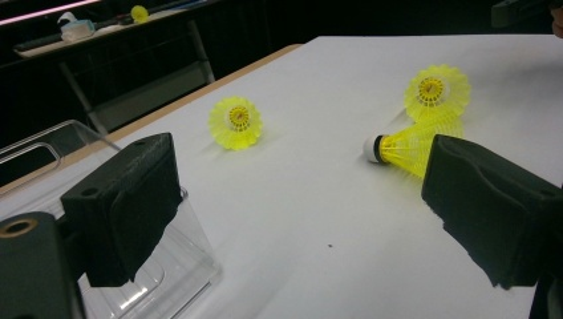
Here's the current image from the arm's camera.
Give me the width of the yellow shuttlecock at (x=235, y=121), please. approx. 6.0 cm
